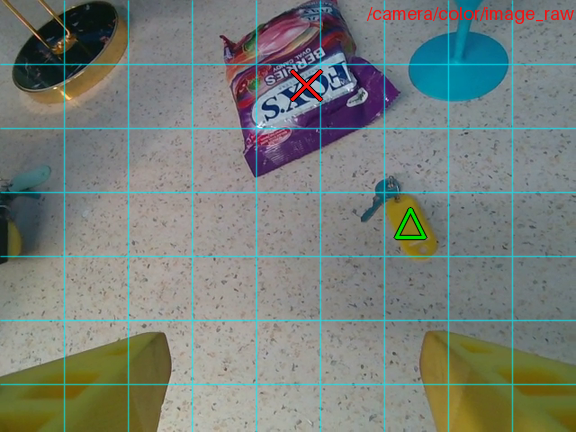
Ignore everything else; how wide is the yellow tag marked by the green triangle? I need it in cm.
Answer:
2.1
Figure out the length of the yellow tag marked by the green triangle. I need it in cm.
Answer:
4.5
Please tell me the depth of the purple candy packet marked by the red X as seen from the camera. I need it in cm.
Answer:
27.9
